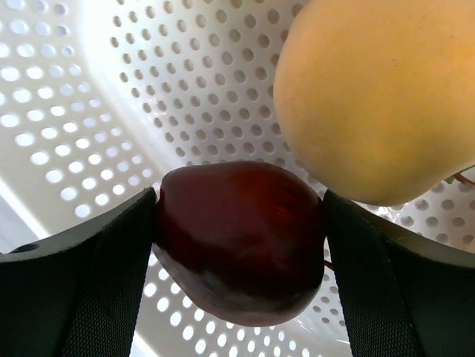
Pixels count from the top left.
**Question:** To grasp the dark red fruit at (241, 238), what opening width is needed?
**Answer:** The estimated width of the dark red fruit at (241, 238) is 81 mm.

**Question:** distance the dark red fruit at (241, 238) and the yellow fruit at (378, 97)
**Answer:** The estimated distance from the yellow fruit at (378, 97) to the dark red fruit at (241, 238) is 75 mm.

